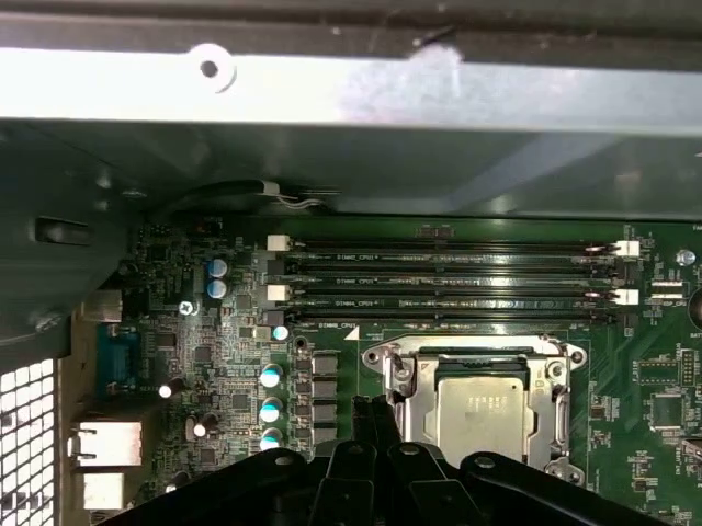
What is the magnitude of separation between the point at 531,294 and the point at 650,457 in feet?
0.325

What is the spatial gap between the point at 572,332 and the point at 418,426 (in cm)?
8.5

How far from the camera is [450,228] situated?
0.199 m

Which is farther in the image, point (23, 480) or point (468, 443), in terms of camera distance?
point (468, 443)

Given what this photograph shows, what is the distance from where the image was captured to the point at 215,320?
0.195 meters

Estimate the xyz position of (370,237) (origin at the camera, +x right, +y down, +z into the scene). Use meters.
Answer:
(0.010, -0.015, 0.197)

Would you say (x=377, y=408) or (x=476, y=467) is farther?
(x=377, y=408)

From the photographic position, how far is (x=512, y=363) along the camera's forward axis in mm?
198

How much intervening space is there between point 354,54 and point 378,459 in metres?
0.102

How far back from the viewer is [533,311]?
0.200m

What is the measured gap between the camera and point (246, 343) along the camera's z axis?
0.196 metres

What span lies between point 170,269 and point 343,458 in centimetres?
12.6

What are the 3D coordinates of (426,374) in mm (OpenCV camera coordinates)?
(34, 45, 191)

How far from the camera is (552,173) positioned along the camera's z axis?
11.6 cm

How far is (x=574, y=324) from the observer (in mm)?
203

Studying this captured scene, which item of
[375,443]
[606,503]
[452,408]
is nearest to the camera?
[606,503]

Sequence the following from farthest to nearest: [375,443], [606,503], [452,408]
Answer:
[452,408] → [375,443] → [606,503]

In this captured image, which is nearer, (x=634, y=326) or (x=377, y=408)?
(x=377, y=408)

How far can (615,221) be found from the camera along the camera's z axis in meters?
0.203

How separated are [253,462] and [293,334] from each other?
0.302ft

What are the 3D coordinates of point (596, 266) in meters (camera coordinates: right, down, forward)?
(0.113, -0.002, 0.197)

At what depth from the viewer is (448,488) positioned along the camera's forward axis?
93 millimetres
